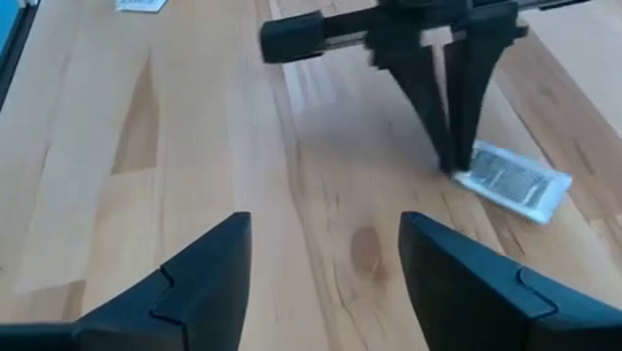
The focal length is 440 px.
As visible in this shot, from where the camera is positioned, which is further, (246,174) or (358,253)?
(246,174)

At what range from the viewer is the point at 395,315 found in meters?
0.21

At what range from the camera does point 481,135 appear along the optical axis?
0.854ft

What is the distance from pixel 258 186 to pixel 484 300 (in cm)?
19.8

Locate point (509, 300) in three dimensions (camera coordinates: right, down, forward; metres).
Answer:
(0.029, 0.018, 0.065)

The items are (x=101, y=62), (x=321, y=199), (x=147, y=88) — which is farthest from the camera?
(x=101, y=62)

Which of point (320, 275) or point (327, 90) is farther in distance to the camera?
point (327, 90)

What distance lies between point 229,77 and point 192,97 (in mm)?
30

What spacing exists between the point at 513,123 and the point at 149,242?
22.3 cm

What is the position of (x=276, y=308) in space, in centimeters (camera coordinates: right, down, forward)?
(-1.7, 6.5, 21.7)

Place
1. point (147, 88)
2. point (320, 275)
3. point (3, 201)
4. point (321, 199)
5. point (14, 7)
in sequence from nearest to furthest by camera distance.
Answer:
point (320, 275) < point (321, 199) < point (3, 201) < point (147, 88) < point (14, 7)

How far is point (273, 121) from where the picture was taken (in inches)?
11.26

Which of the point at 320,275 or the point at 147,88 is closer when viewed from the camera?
the point at 320,275

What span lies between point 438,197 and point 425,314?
0.15 metres

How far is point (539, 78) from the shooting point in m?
0.28

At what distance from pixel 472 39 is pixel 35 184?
0.917 feet

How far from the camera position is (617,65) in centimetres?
27.7

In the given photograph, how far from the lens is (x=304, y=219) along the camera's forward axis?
0.24 metres

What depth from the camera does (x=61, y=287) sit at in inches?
9.30

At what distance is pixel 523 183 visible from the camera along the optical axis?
0.24 meters

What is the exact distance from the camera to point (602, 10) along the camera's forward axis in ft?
1.00

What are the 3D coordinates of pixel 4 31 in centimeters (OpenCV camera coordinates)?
(-29.0, -13.6, 38.9)

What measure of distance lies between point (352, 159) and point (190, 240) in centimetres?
10.5
